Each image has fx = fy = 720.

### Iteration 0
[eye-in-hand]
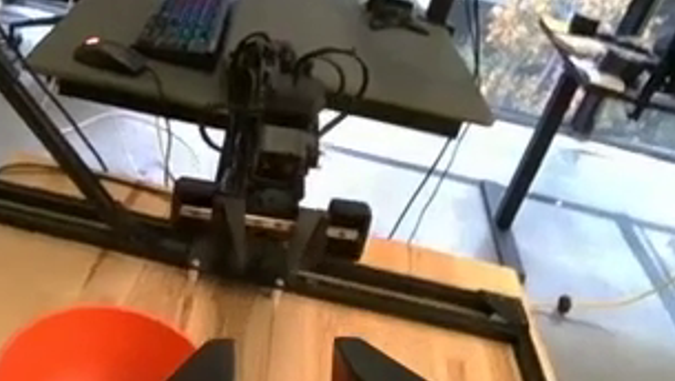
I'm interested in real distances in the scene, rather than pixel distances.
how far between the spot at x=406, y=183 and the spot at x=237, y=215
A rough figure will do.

approximately 2.6 meters

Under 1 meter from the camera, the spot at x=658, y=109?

no

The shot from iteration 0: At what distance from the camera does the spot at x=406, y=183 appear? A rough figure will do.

approximately 3.2 meters


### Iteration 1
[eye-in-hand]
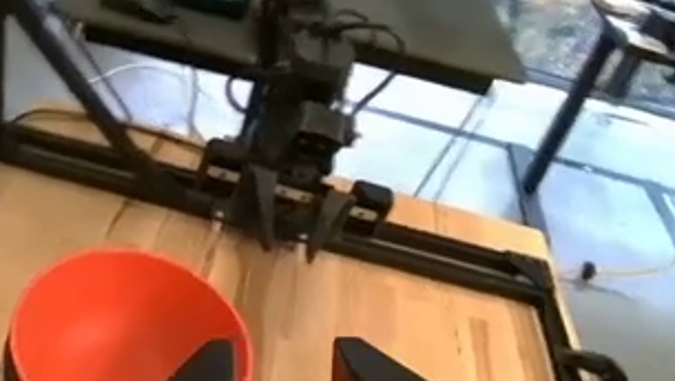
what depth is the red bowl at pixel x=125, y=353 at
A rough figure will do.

approximately 0.5 meters

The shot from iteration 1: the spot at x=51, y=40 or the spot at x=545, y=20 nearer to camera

the spot at x=51, y=40

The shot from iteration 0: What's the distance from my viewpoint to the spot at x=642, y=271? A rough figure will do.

approximately 3.1 meters

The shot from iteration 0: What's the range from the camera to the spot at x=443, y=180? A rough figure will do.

approximately 3.4 meters

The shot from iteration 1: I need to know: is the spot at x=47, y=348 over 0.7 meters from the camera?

no

